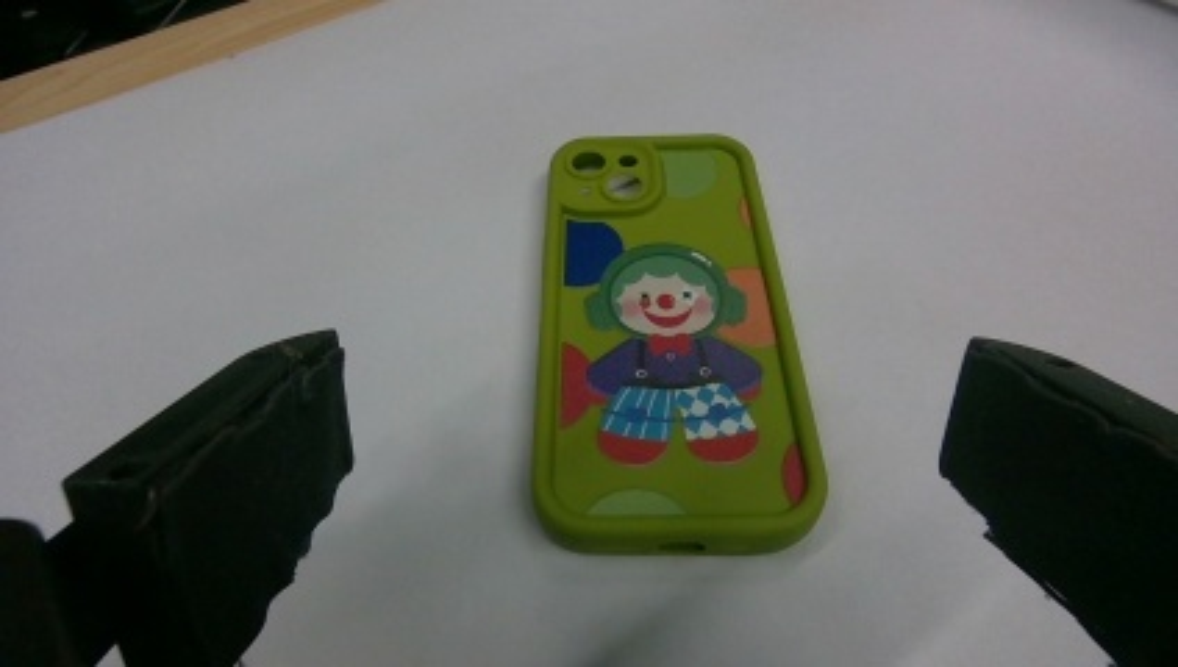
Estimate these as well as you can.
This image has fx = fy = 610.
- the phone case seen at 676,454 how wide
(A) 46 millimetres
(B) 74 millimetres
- B
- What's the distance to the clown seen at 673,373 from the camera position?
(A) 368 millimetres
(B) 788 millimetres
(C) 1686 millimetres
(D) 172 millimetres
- D
